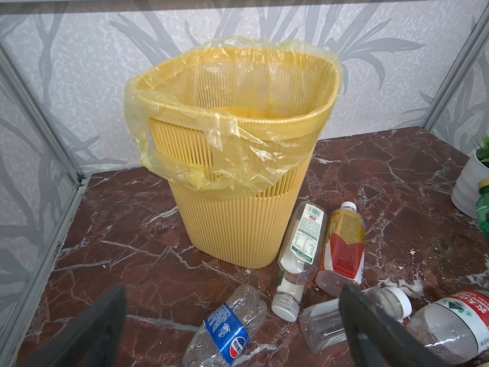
- Could you work out the full three-part move from my fingertips to the crushed blue-labelled bottle (cm)?
- About 0.6 centimetres to the left, 22.4 centimetres down and 11.2 centimetres forward.
